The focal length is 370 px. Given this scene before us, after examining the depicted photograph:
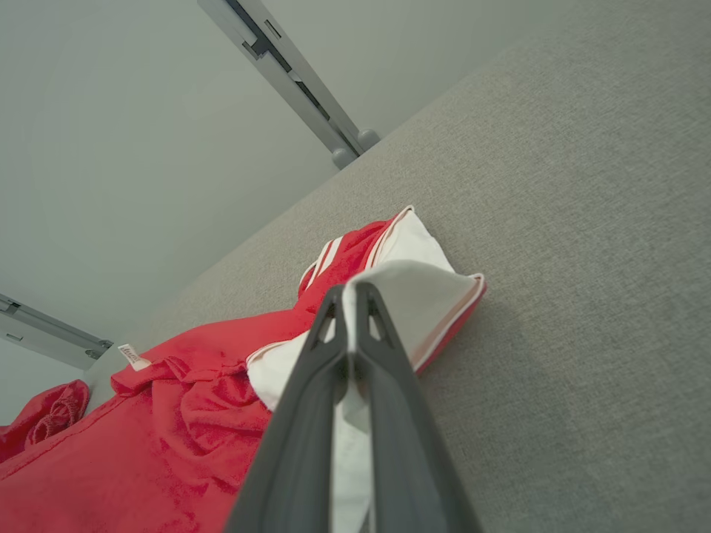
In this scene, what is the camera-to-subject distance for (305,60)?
67.0 cm

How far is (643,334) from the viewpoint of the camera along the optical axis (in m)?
0.164

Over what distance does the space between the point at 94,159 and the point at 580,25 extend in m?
0.865

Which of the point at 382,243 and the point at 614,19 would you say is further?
the point at 614,19

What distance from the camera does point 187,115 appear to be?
27.87 inches

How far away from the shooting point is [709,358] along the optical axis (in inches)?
5.79

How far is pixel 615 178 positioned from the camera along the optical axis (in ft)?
0.698

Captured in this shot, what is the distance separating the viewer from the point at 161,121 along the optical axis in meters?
0.709

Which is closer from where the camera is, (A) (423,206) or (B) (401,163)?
(A) (423,206)

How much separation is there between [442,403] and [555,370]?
0.191 feet

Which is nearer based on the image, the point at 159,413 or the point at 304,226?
the point at 159,413

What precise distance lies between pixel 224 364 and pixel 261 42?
609mm

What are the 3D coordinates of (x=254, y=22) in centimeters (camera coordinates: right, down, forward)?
(-17.8, -43.1, 62.2)

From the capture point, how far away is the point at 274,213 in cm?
88.1

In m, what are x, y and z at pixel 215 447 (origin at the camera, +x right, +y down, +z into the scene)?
(-0.094, 0.121, 0.237)

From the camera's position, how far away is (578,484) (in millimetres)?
151

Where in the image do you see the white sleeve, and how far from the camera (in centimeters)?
(413, 289), 14.3 centimeters

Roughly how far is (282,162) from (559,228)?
683 millimetres
